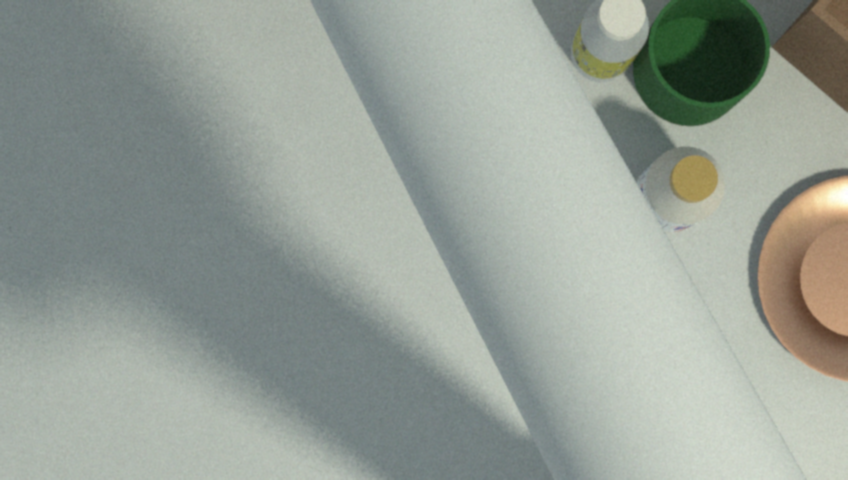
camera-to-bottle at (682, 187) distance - 105.7 centimeters
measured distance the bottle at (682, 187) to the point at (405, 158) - 49.5 centimeters
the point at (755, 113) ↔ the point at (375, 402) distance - 34.6 centimeters
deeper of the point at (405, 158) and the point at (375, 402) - The point at (375, 402)
